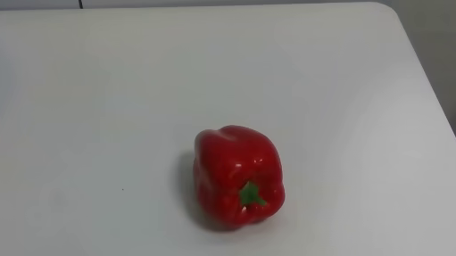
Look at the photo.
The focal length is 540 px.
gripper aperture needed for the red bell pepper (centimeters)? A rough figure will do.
I'd estimate 7 cm.
